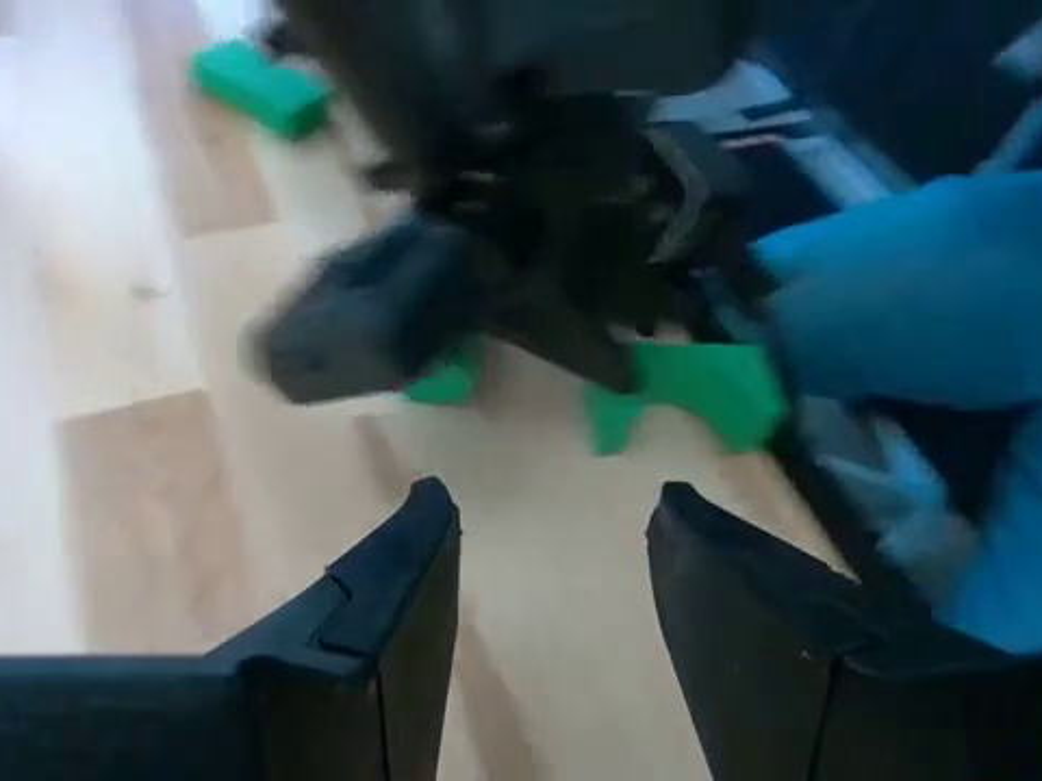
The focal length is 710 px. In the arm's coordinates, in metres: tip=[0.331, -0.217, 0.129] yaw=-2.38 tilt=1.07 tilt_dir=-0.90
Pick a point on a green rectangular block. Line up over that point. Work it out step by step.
Green rectangular block: at (270, 90)
Going straight down, the gripper lands at: (459, 729)
Error right in the image ~ -0.097 m
Error up in the image ~ 0.253 m
Image right, in the arm's axes = (cos(yaw), sin(yaw)) = (cos(-2.38), sin(-2.38)) = (-0.724, -0.690)
Image up, in the arm's axes = (-sin(yaw), cos(yaw)) = (0.690, -0.724)
Move = error right * image right + error up * image up = -0.097 * (-0.724, -0.690) + 0.253 * (0.690, -0.724) = (0.245, -0.116) m
Target = tip + move = (0.331, -0.217) + (0.245, -0.116) = (0.576, -0.333) m
Distance to move = sqrt(0.245**2 + (-0.116)**2) = 0.271 m
Already lined up (within 0.02 m)? 0.271 >= 0.02, so no
